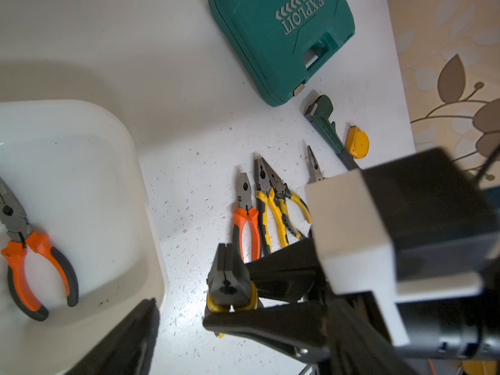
Along the tool axis, the pliers seen at (x=245, y=213) sits beyond the tool tip by 234 mm.
The sideways correction needed to align the end effector with the pliers seen at (x=245, y=213) is 4 mm right.
